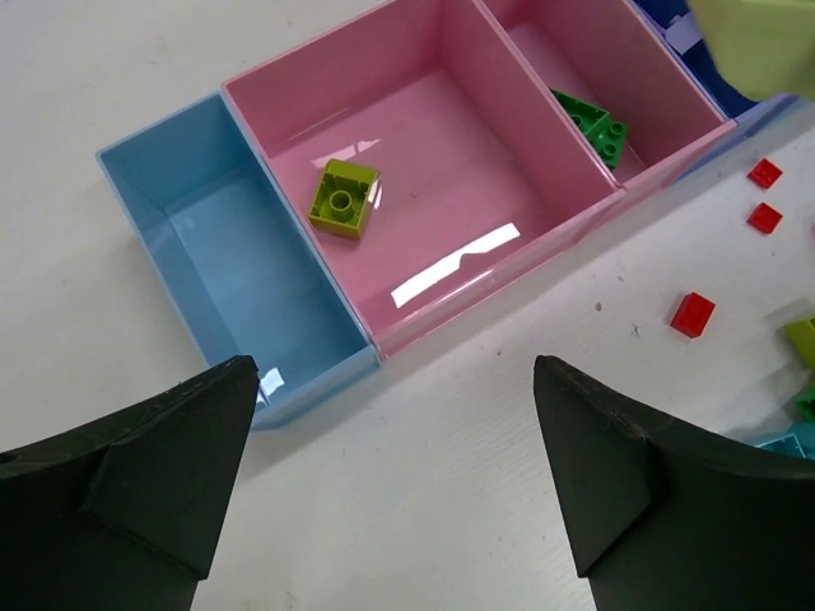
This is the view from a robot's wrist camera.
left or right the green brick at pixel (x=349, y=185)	left
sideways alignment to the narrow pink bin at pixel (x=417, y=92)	right: 1.1 cm
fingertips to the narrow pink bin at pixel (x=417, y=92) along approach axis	25.3 cm
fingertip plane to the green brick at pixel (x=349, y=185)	17.3 cm
